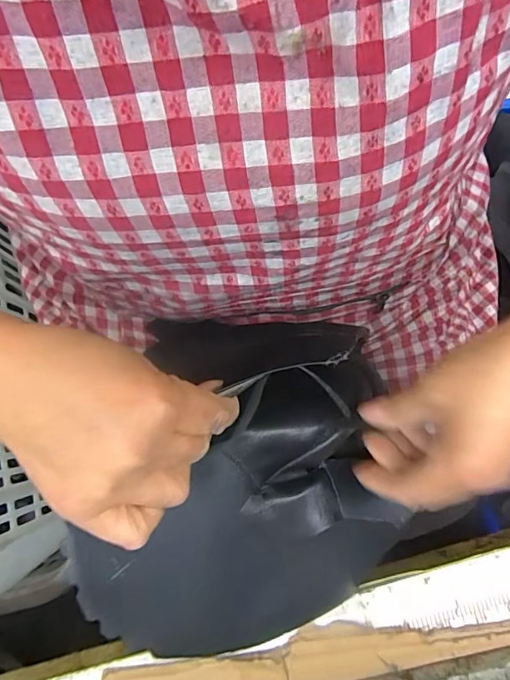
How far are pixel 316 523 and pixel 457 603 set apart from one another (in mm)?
117

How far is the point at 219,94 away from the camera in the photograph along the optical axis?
17.4cm

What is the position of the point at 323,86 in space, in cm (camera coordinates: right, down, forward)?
(2.5, -9.0, 16.5)

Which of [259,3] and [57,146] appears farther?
[57,146]

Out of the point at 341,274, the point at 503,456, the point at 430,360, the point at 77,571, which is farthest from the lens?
the point at 430,360

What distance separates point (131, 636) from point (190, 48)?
35.7cm

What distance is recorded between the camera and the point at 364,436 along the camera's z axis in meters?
0.32

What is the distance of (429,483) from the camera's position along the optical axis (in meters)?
0.26

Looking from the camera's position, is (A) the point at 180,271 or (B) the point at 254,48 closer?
(B) the point at 254,48

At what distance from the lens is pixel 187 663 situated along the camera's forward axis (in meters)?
0.33

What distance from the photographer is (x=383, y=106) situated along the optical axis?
0.16 meters

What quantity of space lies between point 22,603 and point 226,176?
673 millimetres

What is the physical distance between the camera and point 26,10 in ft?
0.51

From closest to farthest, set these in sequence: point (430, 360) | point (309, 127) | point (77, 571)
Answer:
point (309, 127) → point (77, 571) → point (430, 360)

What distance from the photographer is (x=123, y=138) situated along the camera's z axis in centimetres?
18.1

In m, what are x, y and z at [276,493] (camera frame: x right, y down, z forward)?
(0.017, 0.106, 0.325)

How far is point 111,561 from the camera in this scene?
0.34m

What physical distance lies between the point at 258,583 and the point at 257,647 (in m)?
0.04

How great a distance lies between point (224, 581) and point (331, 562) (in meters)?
0.07

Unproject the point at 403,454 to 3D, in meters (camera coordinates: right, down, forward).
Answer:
(0.101, 0.076, 0.310)

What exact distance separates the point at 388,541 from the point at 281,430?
0.399 feet

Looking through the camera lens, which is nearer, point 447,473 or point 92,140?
point 92,140

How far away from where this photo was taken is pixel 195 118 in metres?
0.18
